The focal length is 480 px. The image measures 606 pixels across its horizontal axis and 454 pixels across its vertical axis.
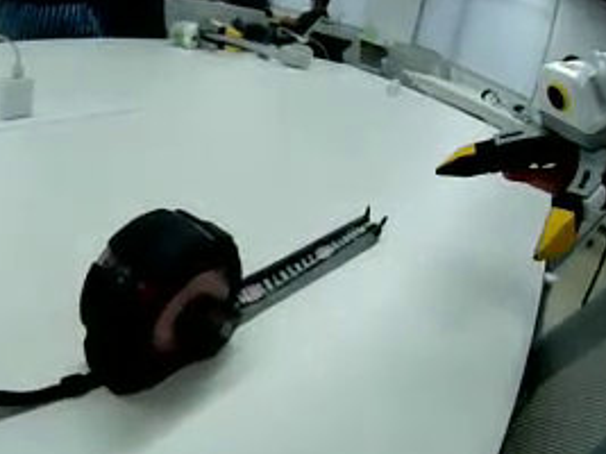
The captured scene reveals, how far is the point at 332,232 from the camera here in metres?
0.428

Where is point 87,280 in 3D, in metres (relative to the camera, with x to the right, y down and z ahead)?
(-0.099, 0.024, 0.204)

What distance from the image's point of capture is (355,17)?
5819 millimetres

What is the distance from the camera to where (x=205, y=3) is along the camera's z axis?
1.486 meters

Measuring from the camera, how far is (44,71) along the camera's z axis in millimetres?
740

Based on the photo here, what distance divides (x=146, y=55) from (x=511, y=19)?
17.001 ft

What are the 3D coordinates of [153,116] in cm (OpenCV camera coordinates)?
(-20.2, -15.7, 63.5)

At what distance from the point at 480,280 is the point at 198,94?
56.5 centimetres

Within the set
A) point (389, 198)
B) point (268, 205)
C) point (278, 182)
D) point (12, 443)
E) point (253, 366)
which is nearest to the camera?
point (12, 443)

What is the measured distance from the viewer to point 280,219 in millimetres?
455

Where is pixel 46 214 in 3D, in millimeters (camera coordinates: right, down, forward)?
(-201, -13, 342)

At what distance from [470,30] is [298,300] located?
574.8 centimetres

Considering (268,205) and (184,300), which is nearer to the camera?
(184,300)

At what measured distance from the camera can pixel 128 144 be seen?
517 millimetres

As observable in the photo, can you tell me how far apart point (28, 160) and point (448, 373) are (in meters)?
0.423

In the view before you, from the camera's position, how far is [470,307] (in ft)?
1.402

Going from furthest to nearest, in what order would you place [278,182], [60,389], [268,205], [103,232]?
1. [278,182]
2. [268,205]
3. [103,232]
4. [60,389]

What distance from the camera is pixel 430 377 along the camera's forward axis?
1.042ft

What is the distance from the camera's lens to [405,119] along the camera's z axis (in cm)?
120.6

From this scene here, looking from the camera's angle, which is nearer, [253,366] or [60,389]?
[60,389]

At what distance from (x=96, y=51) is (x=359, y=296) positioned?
0.935 metres

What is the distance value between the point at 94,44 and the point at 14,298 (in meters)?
1.032
